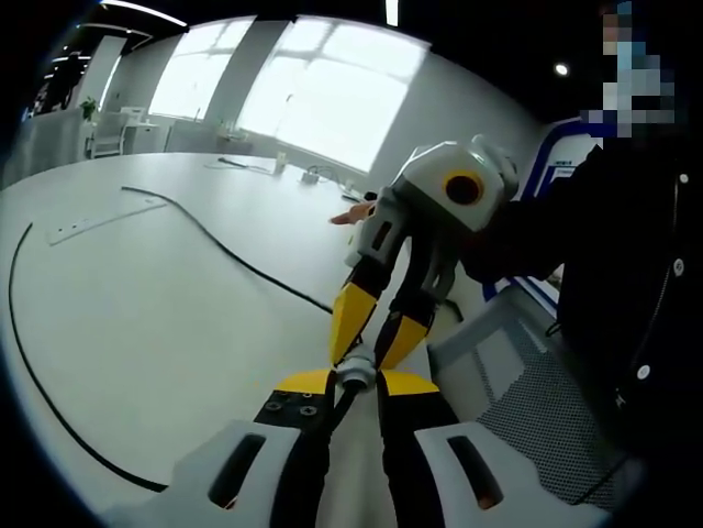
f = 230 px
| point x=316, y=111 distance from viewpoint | 7.2 feet |
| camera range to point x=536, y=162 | 5.6 feet |
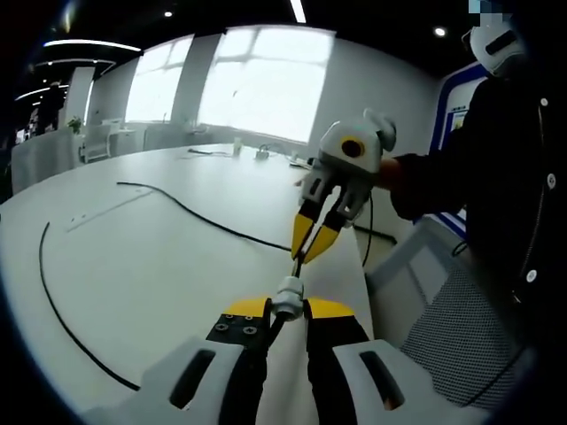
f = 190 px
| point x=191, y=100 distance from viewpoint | 8.3 feet |
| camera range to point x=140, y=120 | 9.2 feet |
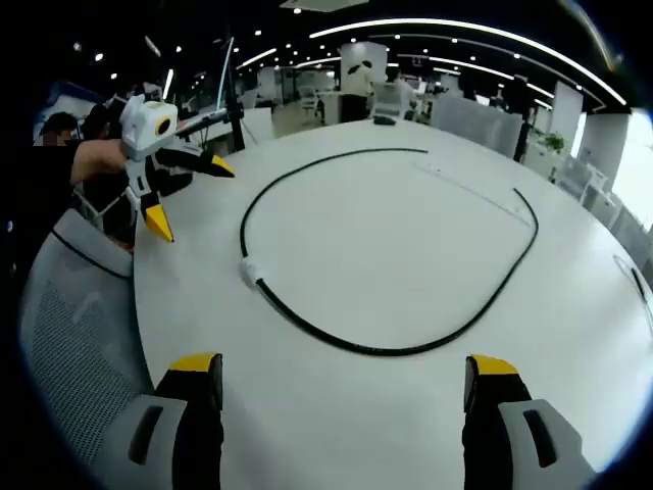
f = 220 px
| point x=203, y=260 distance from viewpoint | 0.8 feet |
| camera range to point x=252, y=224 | 0.9 feet |
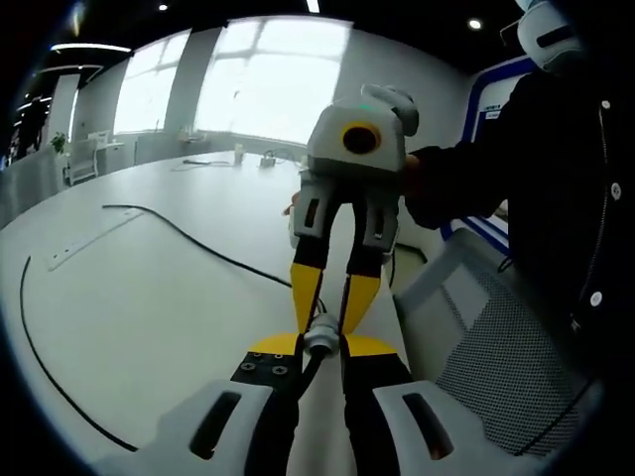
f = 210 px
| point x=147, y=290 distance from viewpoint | 0.7 feet |
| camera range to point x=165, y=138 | 6.3 feet |
